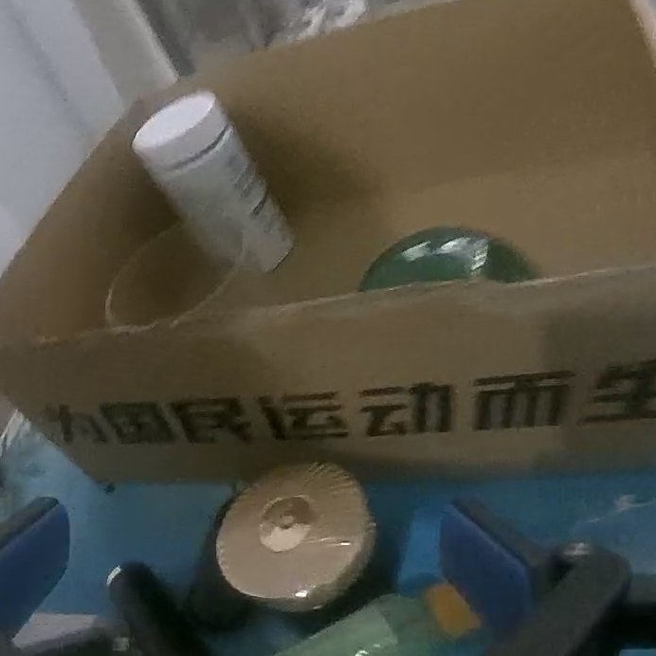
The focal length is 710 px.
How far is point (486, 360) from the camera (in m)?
0.206
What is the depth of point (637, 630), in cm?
8.2
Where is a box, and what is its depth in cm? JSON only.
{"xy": [523, 112], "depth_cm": 36.2}
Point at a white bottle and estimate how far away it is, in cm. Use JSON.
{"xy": [191, 151], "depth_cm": 37.2}
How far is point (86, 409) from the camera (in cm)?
30.3
